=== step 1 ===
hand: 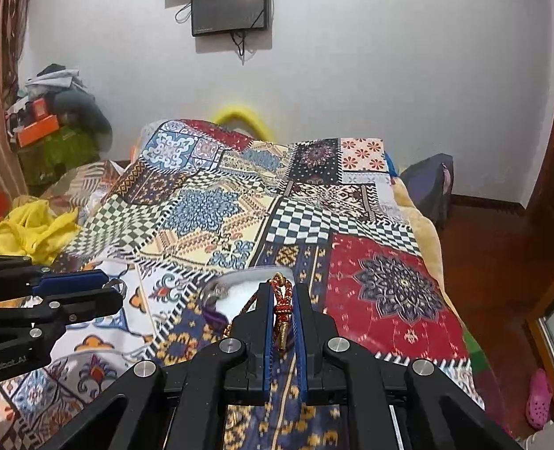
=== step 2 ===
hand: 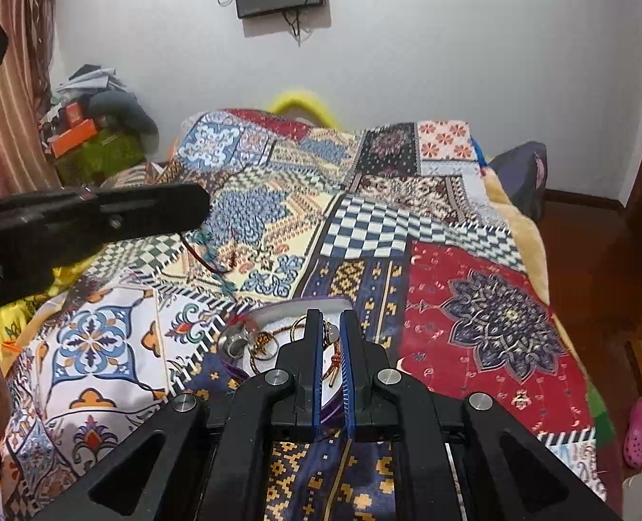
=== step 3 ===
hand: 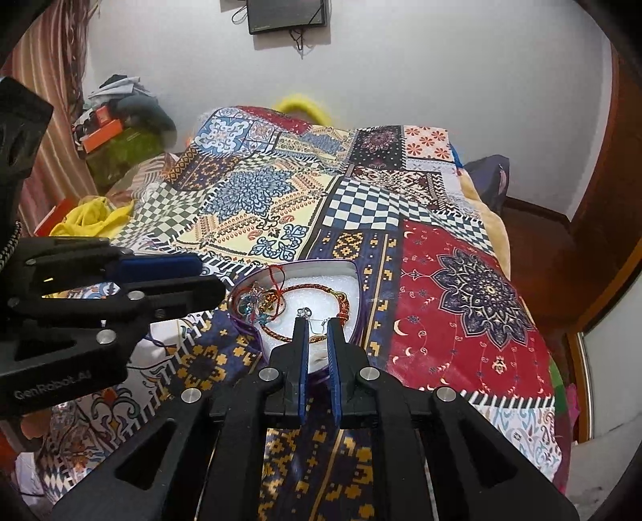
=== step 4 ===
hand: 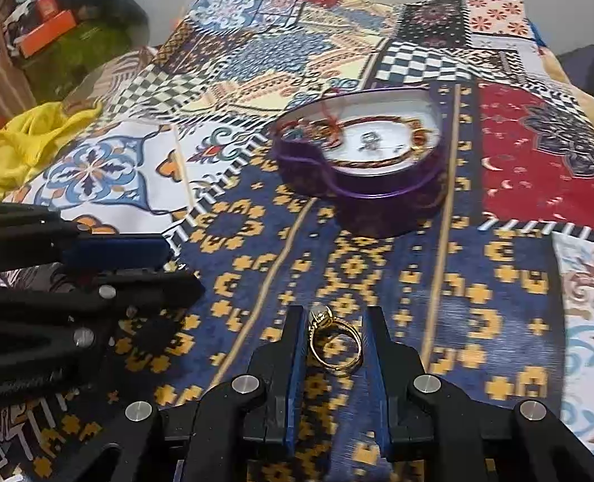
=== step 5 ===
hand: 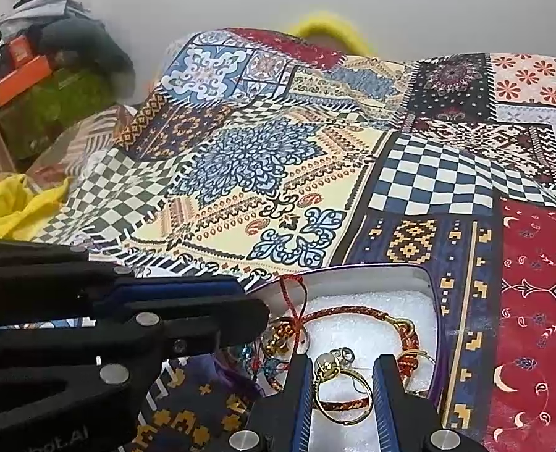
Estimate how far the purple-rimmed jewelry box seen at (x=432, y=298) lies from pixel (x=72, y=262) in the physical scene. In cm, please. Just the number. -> 14.5
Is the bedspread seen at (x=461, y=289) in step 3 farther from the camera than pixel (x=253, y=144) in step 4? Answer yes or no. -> No
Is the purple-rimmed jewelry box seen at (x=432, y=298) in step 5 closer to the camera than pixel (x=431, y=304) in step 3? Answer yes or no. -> Yes
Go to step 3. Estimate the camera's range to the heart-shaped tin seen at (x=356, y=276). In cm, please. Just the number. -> 18.5
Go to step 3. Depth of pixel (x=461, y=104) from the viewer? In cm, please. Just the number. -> 94.8
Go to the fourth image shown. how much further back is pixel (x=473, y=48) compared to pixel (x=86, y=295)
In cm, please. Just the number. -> 37.9
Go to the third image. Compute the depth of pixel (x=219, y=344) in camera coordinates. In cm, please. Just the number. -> 18.4
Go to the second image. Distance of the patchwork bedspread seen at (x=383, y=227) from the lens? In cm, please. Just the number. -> 31.8
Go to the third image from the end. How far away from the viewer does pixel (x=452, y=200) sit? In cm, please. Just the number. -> 42.1
